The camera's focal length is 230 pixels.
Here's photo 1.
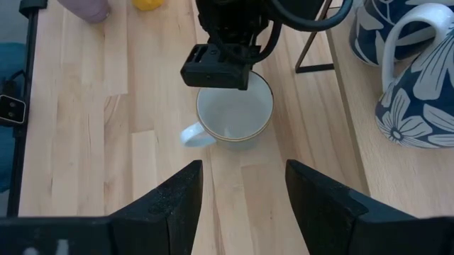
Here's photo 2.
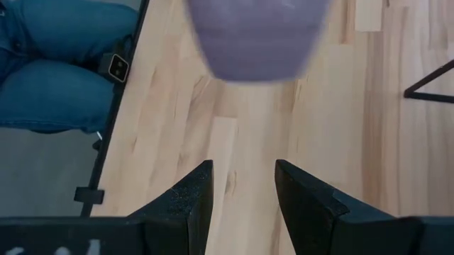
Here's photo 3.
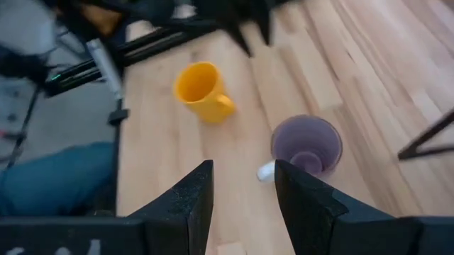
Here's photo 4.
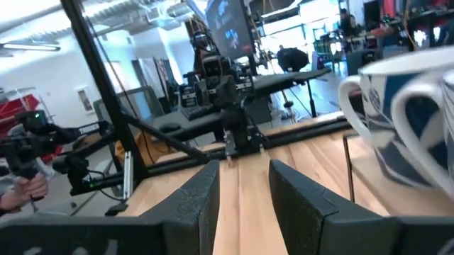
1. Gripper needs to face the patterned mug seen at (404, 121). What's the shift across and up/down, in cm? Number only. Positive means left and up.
-12.1, 0.3
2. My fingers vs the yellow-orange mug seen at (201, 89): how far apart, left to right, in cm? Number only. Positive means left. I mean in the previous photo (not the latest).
5.9
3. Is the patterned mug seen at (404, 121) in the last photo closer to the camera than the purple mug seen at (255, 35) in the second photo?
nope
